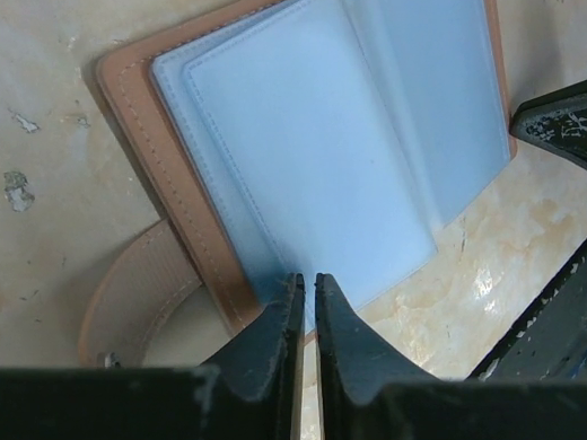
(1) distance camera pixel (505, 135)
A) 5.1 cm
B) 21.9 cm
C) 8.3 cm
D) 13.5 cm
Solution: B) 21.9 cm
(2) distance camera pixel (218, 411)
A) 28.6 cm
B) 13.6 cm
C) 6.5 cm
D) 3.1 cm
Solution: D) 3.1 cm
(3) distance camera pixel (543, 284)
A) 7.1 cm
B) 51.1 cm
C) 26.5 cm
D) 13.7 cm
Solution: C) 26.5 cm
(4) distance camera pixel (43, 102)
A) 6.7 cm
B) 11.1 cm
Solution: B) 11.1 cm
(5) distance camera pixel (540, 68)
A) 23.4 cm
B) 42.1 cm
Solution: A) 23.4 cm
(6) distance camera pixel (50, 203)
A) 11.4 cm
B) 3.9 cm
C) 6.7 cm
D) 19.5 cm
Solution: A) 11.4 cm
